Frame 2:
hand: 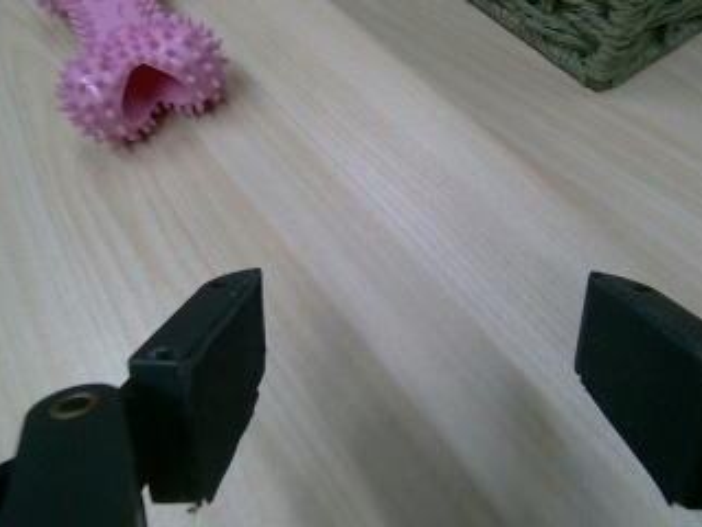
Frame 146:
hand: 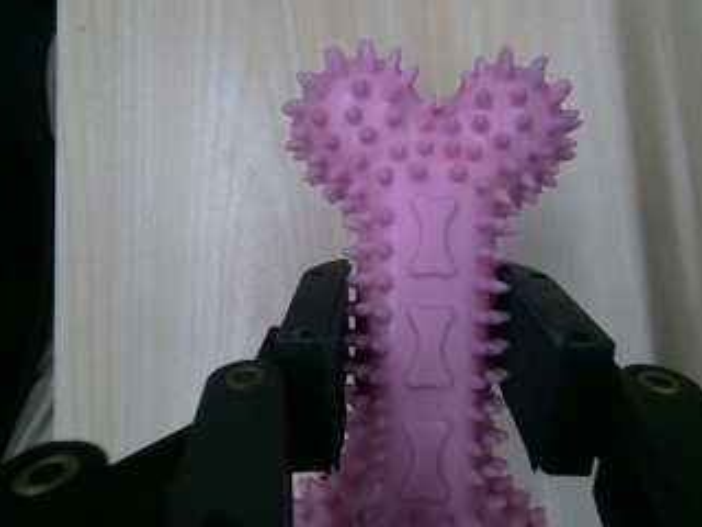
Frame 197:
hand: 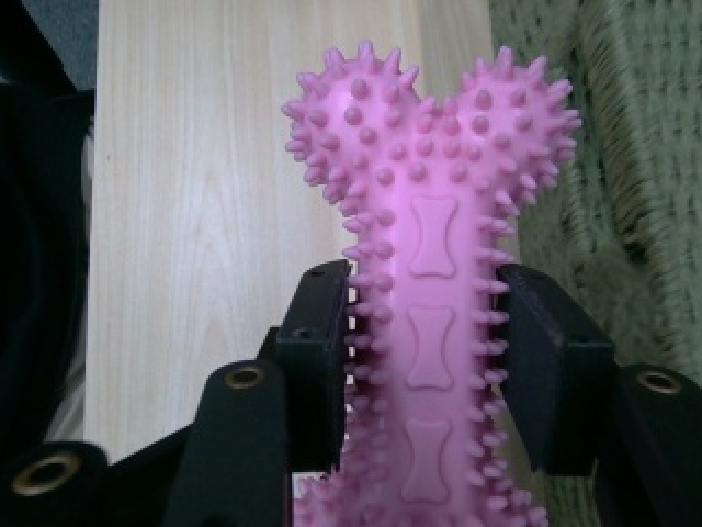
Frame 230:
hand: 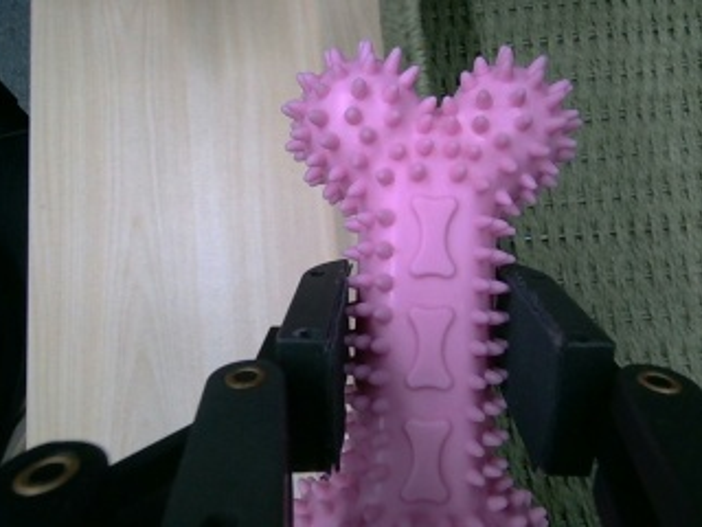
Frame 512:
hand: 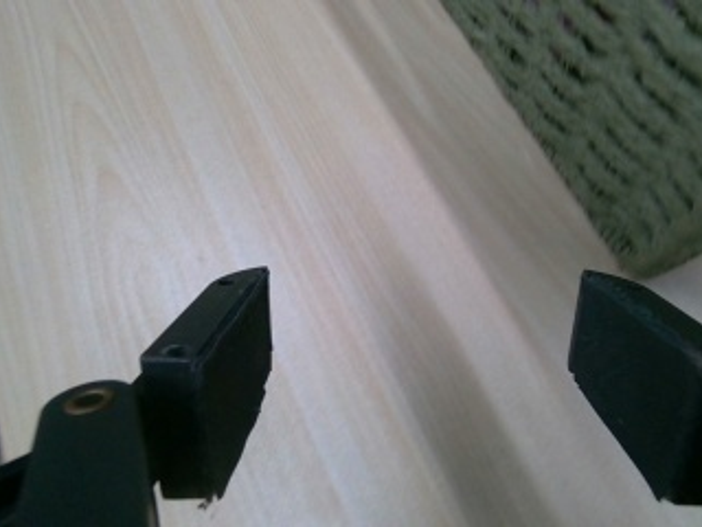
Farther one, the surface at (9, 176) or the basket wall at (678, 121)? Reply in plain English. The surface at (9, 176) is the farther one.
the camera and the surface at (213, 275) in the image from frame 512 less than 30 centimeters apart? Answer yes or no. Yes
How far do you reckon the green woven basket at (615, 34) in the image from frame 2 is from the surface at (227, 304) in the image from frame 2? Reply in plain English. It comes to 14.4 centimeters.
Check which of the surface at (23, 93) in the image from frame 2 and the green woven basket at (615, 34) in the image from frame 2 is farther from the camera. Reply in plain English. The surface at (23, 93) in the image from frame 2 is the more distant one.
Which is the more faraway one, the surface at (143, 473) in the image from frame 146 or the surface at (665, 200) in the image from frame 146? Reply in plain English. The surface at (665, 200) in the image from frame 146.
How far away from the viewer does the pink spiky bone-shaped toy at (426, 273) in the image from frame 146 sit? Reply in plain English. That's 7.5 centimeters.
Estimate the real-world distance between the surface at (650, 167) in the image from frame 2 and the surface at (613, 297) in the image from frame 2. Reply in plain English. Close to 9.1 centimeters.
